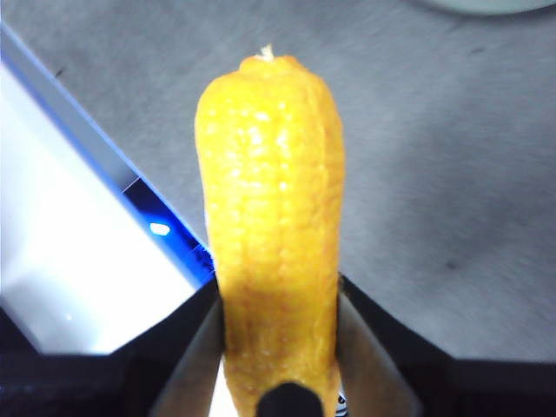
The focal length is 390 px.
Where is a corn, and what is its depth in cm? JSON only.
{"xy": [270, 234], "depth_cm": 9.7}
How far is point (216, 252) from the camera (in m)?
0.106
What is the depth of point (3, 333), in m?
0.305
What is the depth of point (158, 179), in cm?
31.7
